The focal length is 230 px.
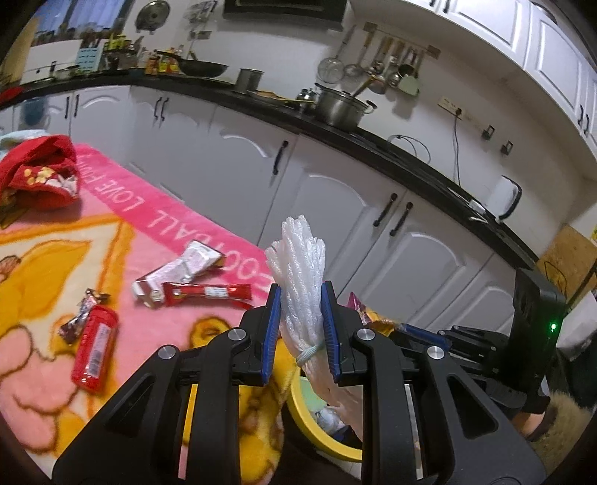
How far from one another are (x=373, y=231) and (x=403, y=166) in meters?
0.234

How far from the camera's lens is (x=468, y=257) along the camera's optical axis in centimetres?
62.0

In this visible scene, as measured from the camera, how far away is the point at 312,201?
782 mm

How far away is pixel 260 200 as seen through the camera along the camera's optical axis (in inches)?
34.07

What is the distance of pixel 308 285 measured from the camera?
0.120 metres

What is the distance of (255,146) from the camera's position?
782mm

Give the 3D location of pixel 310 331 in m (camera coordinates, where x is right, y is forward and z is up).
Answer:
(0.006, 0.111, -0.048)

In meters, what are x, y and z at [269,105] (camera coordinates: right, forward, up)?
(-0.103, 0.712, 0.464)

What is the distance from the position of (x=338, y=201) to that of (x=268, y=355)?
706 millimetres

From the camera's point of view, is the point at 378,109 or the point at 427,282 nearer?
the point at 427,282

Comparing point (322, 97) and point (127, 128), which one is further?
point (127, 128)

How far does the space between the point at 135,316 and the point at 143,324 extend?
14 mm

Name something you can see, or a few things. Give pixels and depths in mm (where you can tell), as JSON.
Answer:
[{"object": "white foam fruit net", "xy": [301, 269]}, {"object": "small foil wrapper", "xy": [80, 317]}, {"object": "pink blanket", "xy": [56, 243]}, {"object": "red stick wrapper", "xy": [207, 293], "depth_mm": 242}, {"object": "red cloth", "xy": [37, 175]}, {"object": "yellow-rimmed bin", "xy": [299, 392], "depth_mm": 246}]

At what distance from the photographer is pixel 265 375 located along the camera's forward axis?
64mm

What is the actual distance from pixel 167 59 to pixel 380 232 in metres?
1.889

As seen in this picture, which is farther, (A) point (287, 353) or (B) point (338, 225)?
(B) point (338, 225)

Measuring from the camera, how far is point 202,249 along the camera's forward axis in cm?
28.0

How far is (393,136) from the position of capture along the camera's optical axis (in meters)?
0.961
